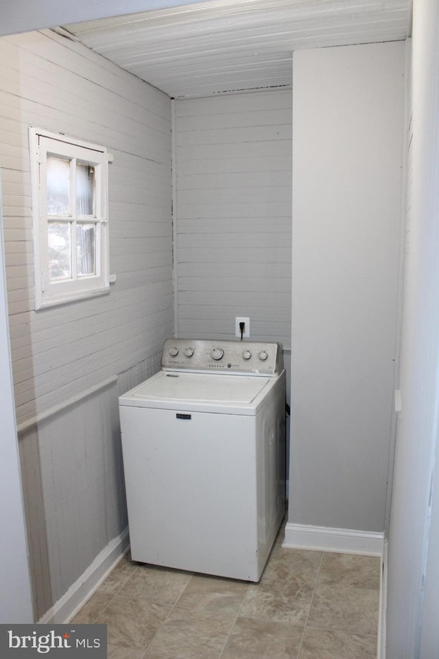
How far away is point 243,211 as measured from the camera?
3.50 meters

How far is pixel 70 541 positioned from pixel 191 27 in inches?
88.5

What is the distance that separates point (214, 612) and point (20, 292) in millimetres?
1625

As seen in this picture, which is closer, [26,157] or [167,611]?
[26,157]

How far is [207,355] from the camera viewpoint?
127 inches

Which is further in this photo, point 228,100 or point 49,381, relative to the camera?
point 228,100

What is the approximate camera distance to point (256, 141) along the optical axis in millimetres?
3414

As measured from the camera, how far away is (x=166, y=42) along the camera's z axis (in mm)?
2574

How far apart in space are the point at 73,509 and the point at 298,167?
6.28 feet

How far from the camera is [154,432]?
2775 millimetres

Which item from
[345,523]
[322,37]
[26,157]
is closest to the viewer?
[26,157]

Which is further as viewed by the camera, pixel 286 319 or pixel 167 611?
pixel 286 319

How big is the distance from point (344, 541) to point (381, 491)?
1.12 feet

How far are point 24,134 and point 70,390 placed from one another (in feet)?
3.48

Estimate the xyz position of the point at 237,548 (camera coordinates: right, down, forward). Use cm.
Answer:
(9, 103, 277)

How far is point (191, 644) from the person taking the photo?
241 centimetres

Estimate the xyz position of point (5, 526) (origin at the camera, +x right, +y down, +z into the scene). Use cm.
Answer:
(-65, 60, 179)

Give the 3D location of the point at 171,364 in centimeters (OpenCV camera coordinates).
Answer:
(-27, 19, 329)

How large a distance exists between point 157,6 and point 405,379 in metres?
1.24

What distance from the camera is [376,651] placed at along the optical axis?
7.72 ft

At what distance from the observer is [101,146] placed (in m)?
2.73

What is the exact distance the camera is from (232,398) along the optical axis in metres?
2.76

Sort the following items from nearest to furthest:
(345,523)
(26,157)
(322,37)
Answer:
(26,157), (322,37), (345,523)
